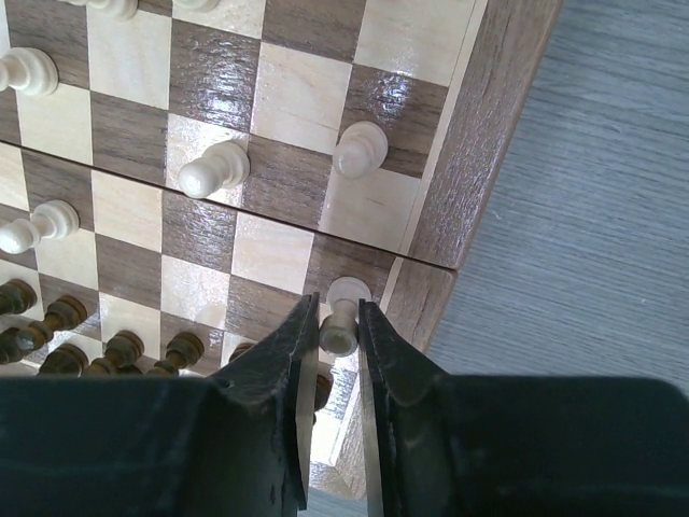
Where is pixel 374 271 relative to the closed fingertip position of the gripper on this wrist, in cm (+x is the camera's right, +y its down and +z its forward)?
(1.3, -1.3, 1.0)

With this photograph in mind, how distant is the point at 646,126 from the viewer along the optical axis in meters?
0.145

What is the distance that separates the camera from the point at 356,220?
0.498 ft

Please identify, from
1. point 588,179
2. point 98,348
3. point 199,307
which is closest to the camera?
point 588,179

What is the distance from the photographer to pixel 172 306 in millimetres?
184

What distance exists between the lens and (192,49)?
13.8 cm

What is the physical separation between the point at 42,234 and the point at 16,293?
0.167ft

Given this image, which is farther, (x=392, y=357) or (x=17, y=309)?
(x=17, y=309)

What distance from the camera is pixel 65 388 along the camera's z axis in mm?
33

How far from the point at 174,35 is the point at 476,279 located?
0.477 ft

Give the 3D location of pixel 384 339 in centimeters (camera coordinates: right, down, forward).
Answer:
(0.9, 2.0, 10.2)

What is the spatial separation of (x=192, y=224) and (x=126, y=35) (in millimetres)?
68

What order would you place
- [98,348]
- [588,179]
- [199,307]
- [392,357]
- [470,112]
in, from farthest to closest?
[98,348] → [199,307] → [588,179] → [470,112] → [392,357]

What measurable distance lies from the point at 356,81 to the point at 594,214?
0.104m

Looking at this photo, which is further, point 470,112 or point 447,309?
point 447,309

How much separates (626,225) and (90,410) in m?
0.181

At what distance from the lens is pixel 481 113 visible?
0.427 feet

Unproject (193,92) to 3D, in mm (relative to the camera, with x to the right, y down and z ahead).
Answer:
(-52, -57, 143)

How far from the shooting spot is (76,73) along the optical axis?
5.83 inches

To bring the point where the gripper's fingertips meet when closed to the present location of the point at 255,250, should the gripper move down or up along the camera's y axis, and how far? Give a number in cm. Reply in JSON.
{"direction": "up", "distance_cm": 2.1}

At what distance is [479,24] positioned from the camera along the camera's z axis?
0.121 metres

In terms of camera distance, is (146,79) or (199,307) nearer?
(146,79)

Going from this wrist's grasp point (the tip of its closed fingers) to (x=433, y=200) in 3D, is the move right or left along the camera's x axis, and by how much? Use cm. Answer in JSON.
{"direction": "right", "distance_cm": 3.3}

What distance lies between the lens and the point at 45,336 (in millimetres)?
177

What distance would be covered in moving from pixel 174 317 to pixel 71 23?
0.116 m

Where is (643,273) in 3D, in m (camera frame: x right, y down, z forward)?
(0.118, 0.006, 0.166)

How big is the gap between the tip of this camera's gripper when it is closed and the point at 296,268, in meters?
0.026
